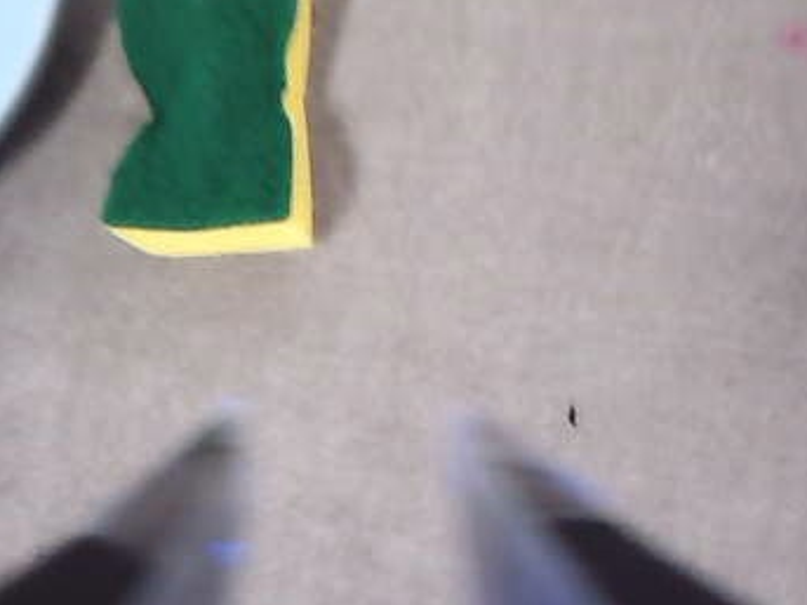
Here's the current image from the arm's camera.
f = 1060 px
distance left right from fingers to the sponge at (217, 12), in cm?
It's 4.3 centimeters to the left.

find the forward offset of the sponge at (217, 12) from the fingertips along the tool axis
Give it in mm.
Around 232 millimeters forward.

